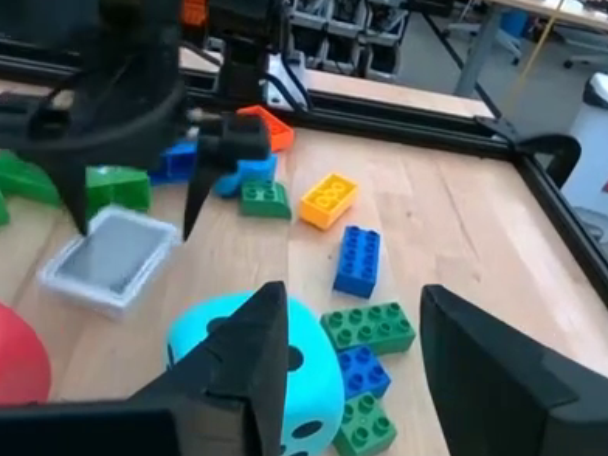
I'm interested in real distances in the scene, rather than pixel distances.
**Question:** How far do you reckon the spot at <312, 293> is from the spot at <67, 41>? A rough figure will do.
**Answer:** Around 25 centimeters

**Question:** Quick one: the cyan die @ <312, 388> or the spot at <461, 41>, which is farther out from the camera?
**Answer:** The spot at <461, 41>

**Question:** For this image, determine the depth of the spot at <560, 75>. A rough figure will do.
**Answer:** Around 375 centimeters

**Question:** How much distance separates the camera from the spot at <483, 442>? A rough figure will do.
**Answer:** Around 8 centimeters

